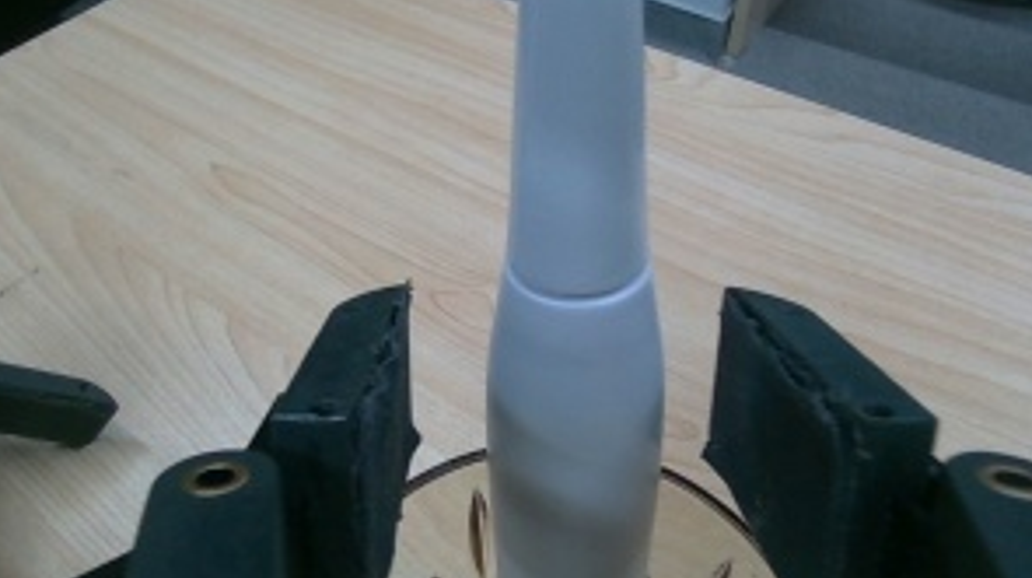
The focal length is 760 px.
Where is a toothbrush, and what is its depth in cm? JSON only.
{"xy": [575, 345], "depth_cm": 7.0}
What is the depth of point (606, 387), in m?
0.07
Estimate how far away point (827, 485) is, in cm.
7.1
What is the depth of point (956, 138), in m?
1.21
